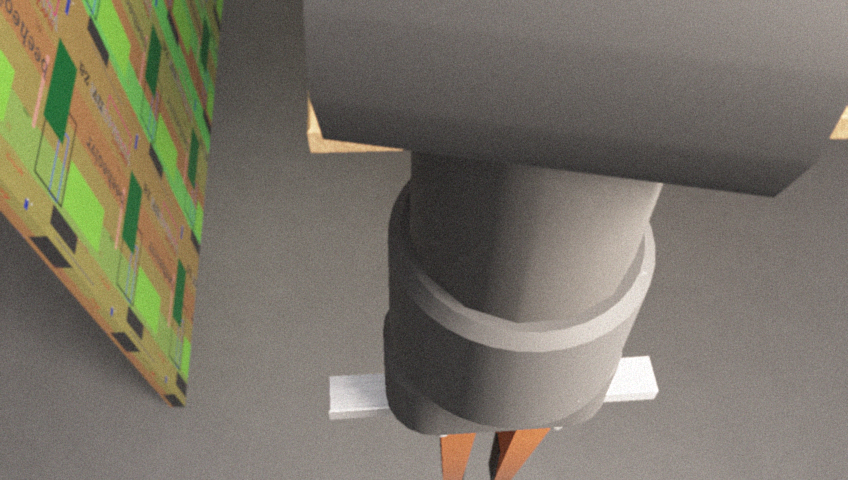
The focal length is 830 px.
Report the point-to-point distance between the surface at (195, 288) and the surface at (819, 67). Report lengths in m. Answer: about 1.183 m
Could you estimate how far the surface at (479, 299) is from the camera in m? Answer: about 0.174 m
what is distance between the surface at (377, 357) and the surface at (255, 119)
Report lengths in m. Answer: about 0.463 m
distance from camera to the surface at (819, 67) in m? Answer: about 0.106 m
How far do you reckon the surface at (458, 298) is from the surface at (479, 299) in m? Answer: about 0.006 m
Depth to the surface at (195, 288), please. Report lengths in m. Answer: about 1.221 m
